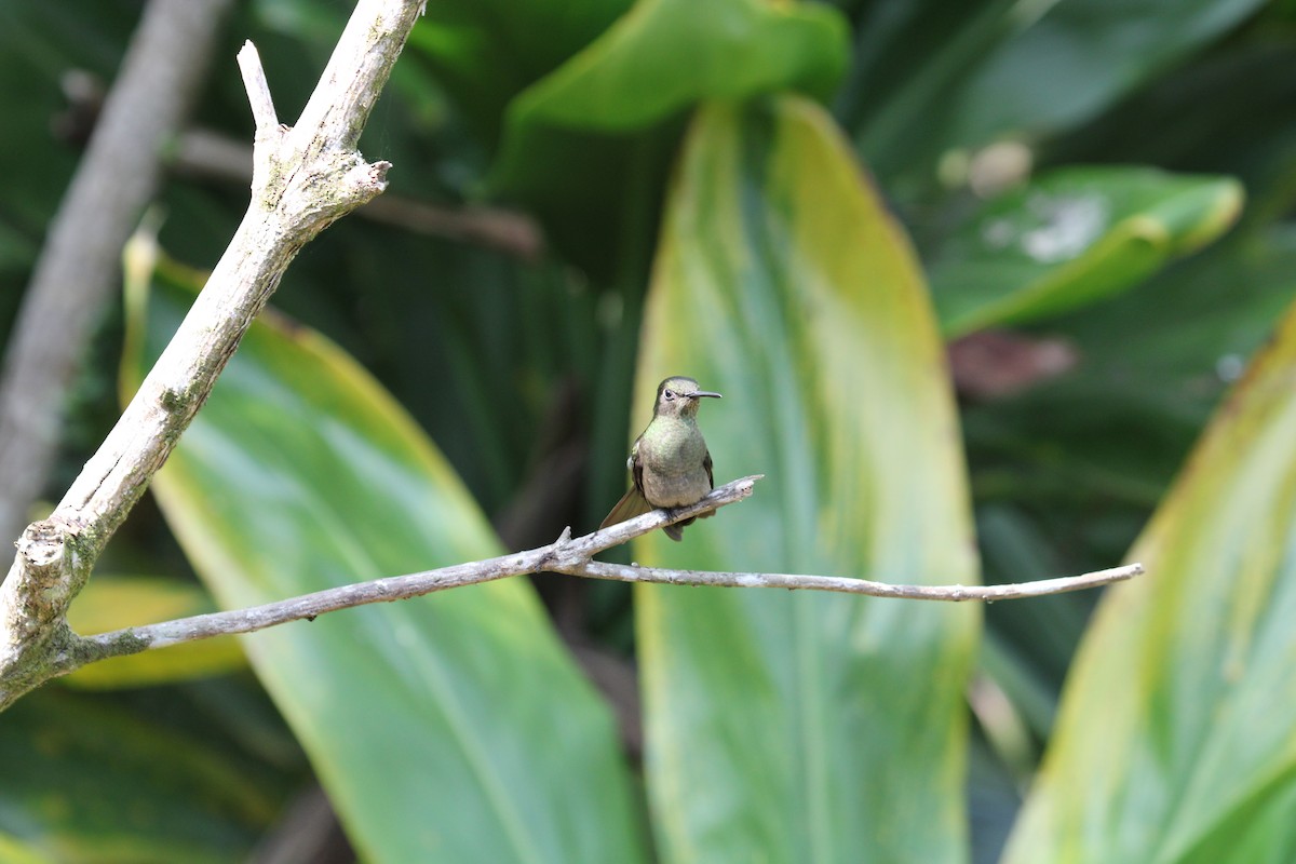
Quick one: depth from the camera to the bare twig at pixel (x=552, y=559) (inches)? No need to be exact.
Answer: 28 in
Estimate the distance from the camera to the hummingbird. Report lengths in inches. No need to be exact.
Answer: 31 in
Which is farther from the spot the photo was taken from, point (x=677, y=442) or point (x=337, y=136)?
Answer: point (x=677, y=442)
